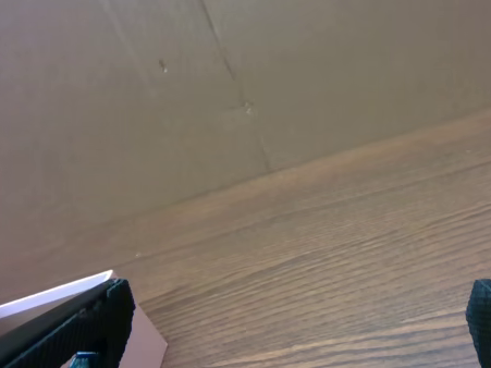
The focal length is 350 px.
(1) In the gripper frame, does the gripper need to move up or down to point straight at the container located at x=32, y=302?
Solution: down
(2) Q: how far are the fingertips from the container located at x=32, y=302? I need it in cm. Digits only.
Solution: 34.9
